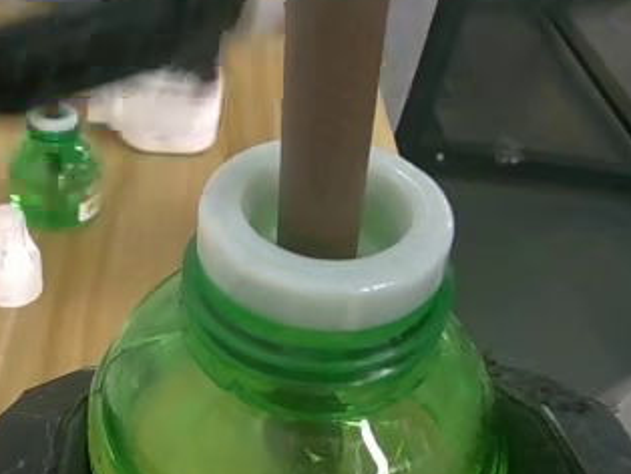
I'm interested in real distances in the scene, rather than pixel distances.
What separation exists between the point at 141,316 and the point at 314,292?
2.5 centimetres

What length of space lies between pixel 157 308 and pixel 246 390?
0.015 meters

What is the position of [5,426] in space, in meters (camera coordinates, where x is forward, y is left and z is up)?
(0.072, 0.030, -0.018)

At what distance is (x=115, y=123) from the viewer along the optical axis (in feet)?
1.425

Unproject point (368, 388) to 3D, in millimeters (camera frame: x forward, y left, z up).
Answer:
(69, -5, -13)

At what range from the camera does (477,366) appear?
0.270 feet

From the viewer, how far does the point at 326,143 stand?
0.214 ft

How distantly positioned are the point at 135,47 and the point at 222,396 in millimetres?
143

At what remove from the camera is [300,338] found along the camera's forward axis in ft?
0.214

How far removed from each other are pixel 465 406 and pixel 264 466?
0.021 metres

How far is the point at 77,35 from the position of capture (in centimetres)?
18.7

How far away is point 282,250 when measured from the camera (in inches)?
2.62

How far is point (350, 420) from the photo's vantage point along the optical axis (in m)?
0.070

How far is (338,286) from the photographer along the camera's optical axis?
2.50 inches

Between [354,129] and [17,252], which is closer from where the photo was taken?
[354,129]

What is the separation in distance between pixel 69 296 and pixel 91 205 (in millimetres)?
55

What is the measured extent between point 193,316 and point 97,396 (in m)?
0.015

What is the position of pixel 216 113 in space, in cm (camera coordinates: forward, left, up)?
(44.2, 5.6, 6.7)

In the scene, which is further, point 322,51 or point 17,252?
point 17,252

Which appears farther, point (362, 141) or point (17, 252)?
point (17, 252)

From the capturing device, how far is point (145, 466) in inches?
2.77
